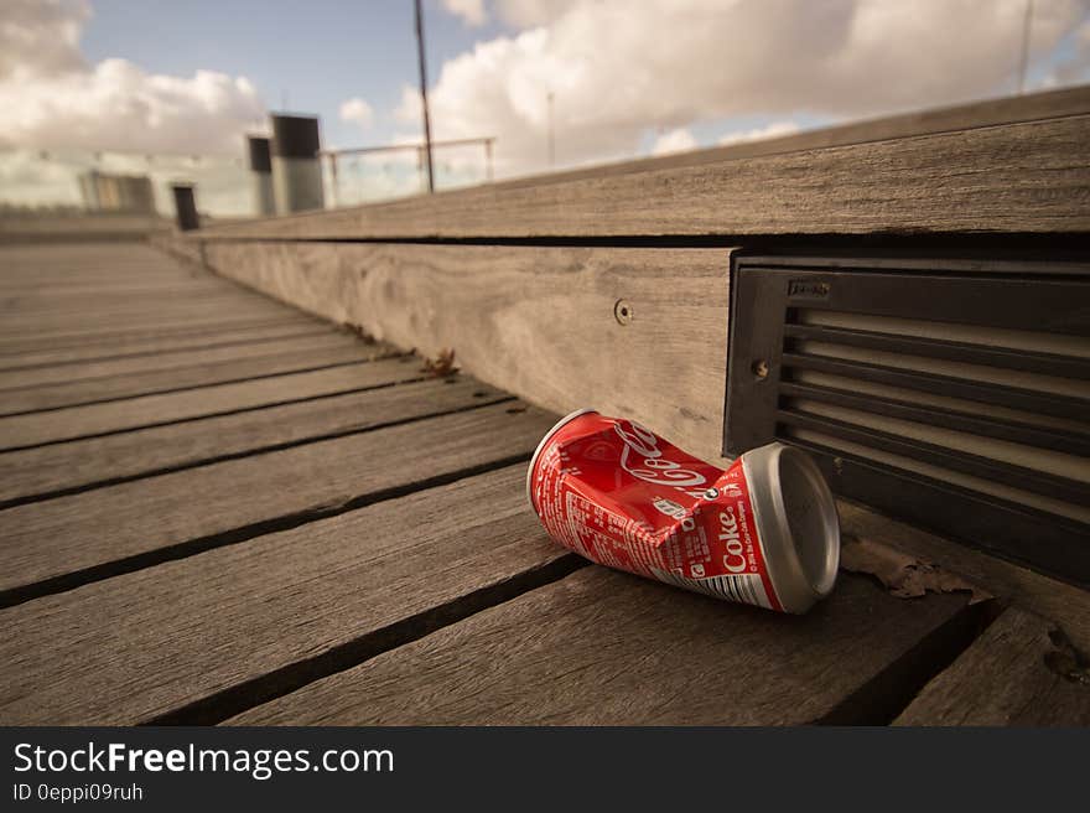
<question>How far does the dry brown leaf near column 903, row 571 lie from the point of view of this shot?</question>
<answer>Its depth is about 24.8 cm.</answer>
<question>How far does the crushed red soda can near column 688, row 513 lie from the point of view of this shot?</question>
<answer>Its depth is about 22.9 cm.</answer>
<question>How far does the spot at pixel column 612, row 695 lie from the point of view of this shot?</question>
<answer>Its depth is about 21.0 cm.</answer>
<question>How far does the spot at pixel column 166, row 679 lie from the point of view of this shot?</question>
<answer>Its depth is about 21.7 cm.</answer>
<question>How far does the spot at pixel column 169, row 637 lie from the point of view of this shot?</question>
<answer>Its depth is about 23.5 cm.</answer>
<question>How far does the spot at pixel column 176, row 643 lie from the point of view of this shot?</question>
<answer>Its depth is about 23.2 cm.</answer>
